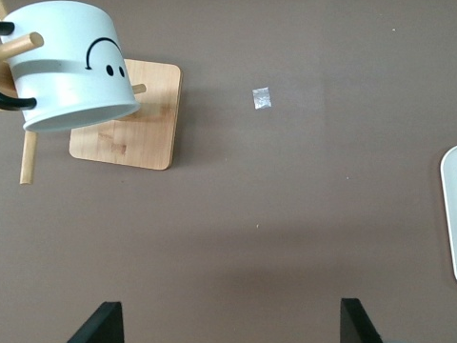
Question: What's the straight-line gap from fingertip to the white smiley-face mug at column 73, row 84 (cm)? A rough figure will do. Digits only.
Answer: 22

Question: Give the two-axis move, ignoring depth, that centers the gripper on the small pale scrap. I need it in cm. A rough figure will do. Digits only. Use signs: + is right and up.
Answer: (2, 14)

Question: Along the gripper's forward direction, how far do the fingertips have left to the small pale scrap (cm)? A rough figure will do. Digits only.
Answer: 40

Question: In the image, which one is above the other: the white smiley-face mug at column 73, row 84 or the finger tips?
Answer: the white smiley-face mug at column 73, row 84

